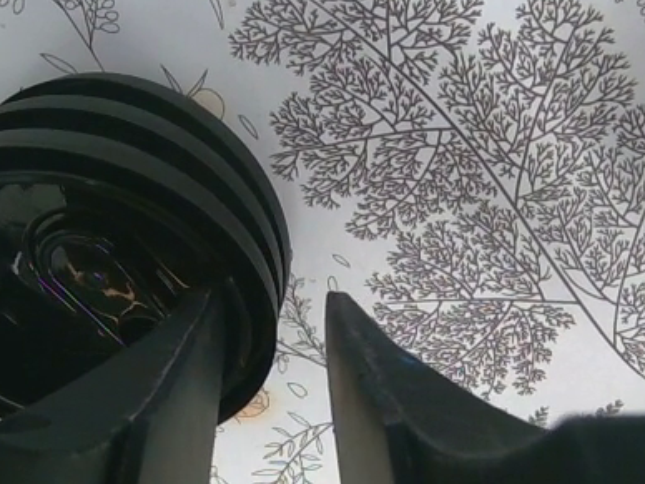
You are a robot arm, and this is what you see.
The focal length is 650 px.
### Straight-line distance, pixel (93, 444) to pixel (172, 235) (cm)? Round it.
approx. 7 centimeters

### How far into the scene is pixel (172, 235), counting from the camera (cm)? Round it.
approx. 13 centimeters

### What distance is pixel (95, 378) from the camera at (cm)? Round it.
approx. 9 centimeters

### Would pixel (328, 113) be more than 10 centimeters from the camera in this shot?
yes

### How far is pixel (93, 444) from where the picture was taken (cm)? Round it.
approx. 6 centimeters

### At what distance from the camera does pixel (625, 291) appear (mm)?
approx. 182 millimeters

